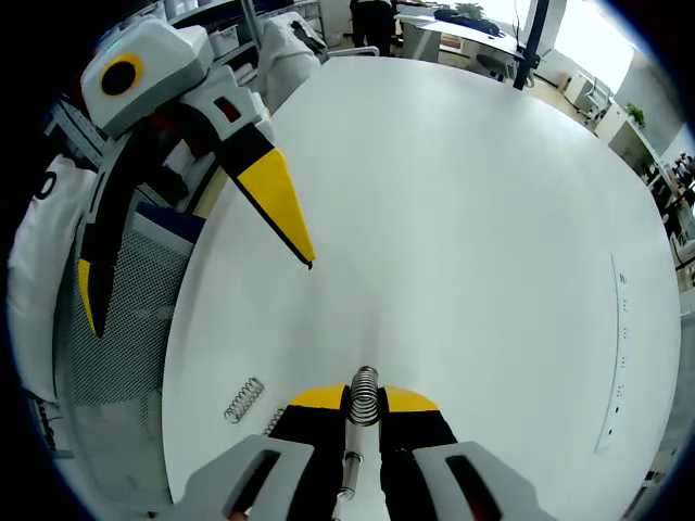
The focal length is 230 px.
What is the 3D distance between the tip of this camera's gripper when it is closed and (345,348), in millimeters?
61

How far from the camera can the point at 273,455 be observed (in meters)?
0.05

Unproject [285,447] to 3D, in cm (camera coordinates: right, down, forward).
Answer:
(-2.1, 4.8, 5.1)

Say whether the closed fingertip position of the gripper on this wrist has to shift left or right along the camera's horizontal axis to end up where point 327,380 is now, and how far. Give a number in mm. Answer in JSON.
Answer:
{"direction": "left", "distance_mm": 29}

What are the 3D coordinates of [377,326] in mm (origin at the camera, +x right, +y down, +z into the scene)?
(16, 40, 189)

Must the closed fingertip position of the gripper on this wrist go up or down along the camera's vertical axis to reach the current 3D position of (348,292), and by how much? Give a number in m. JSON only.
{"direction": "up", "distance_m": 0.050}

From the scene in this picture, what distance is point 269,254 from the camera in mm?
214

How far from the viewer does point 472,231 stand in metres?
0.21

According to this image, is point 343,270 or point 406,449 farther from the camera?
point 343,270

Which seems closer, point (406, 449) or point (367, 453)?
point (406, 449)

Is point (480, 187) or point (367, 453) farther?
point (480, 187)

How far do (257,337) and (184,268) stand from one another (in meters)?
0.15

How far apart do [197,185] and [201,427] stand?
146.7cm

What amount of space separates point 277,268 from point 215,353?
0.351 feet

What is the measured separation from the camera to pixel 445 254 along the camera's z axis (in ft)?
0.67

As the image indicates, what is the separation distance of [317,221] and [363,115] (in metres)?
0.19

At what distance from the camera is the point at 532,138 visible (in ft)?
0.84

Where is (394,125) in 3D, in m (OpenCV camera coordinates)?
(0.050, -0.209, 0.262)

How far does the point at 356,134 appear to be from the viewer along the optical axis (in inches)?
10.18

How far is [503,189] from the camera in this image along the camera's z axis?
22.3 cm

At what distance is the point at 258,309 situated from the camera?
198mm

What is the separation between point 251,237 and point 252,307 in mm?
75

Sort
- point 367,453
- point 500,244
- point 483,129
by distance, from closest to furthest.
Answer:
1. point 367,453
2. point 500,244
3. point 483,129

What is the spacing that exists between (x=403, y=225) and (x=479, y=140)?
195 mm

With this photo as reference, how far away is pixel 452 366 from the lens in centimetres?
17.4

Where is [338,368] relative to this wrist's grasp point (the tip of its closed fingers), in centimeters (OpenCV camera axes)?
(-2.0, 1.3, 5.5)

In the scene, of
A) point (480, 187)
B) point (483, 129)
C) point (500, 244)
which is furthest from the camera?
point (483, 129)
